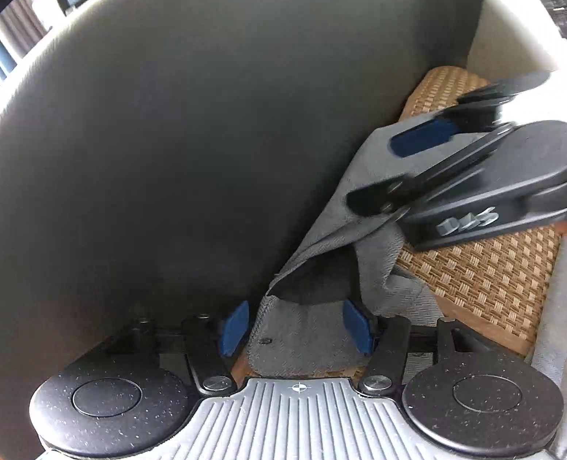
Query: whats closer to the camera the surface at (446, 303) or the surface at (207, 355)
Result: surface at (207, 355)
Query: whats closer to the camera the surface at (408, 455) or the surface at (519, 310)
Result: surface at (408, 455)
Query: whats closer to the camera the surface at (173, 409) or the surface at (409, 288)
Result: surface at (173, 409)
